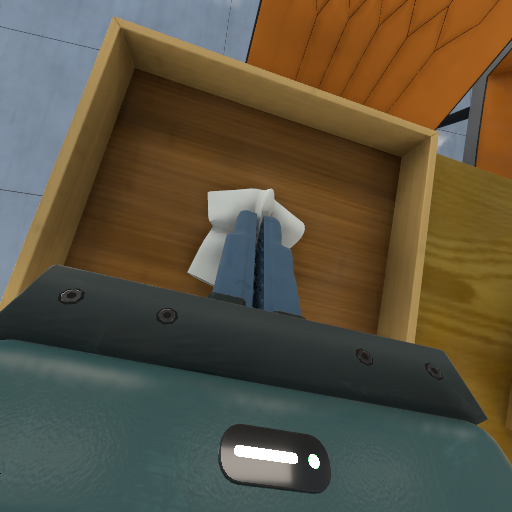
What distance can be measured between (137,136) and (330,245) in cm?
15.7

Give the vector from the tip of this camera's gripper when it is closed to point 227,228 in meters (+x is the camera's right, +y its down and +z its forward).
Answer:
(-0.018, 0.000, 0.005)

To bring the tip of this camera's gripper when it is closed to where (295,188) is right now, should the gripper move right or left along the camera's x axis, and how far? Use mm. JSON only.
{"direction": "right", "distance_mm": 30}

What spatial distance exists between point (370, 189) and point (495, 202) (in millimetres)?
125

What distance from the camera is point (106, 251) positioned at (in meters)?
0.162

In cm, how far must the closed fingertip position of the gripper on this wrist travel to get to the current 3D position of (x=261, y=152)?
7.1

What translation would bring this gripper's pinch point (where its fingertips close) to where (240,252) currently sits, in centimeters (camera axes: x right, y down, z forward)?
(-0.7, 1.5, -4.3)

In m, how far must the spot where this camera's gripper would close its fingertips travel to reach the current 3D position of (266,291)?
0.065

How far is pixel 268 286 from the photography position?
97mm

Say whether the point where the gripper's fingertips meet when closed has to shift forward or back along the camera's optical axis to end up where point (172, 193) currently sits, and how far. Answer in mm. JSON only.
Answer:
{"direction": "forward", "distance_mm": 22}

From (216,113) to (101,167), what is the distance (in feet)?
0.292

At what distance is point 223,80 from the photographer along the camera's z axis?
0.571 feet

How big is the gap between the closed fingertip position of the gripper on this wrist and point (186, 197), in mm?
59

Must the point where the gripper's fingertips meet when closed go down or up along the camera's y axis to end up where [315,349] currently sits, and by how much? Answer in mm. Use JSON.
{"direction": "down", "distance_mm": 40}

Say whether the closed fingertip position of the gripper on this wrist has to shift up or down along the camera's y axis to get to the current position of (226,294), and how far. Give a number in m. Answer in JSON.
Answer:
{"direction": "down", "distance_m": 0.030}

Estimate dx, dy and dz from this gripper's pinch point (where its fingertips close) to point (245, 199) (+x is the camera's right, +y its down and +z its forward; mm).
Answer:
(-7, -19, 7)

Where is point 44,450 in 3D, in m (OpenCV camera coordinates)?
(-0.029, 0.027, 0.035)

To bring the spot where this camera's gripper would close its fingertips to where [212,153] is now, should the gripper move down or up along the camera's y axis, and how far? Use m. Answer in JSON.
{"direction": "up", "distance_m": 0.057}

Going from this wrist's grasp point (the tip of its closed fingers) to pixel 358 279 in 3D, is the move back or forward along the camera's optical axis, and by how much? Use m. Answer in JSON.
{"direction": "forward", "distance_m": 0.037}

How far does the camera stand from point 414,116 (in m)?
0.501
